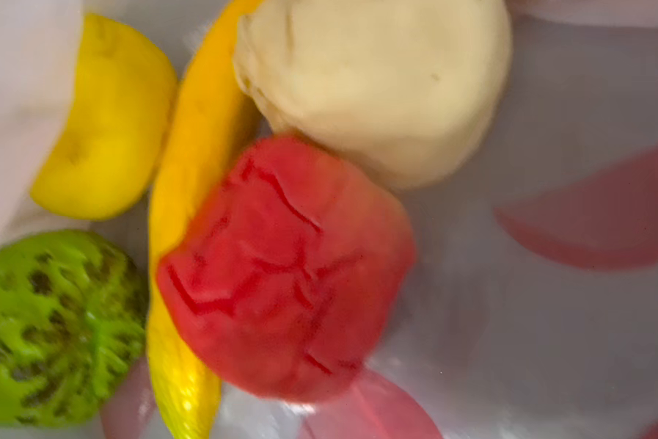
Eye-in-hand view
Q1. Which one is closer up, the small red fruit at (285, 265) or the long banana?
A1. The small red fruit is in front.

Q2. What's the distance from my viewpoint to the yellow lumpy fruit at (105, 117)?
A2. Estimated at 167 mm.

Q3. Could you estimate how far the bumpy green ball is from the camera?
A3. The camera is 163 mm from the bumpy green ball.

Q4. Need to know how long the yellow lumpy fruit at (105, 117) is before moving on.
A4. I'd guess 69 mm.

